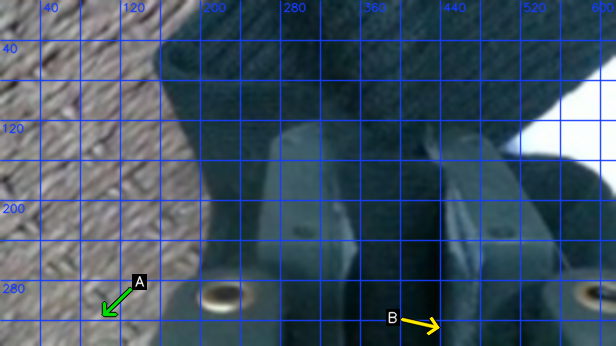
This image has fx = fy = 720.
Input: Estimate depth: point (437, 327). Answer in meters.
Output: 0.09 meters
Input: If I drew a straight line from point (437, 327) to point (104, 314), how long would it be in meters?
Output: 0.12 meters
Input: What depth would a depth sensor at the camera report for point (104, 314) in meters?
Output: 0.18 meters
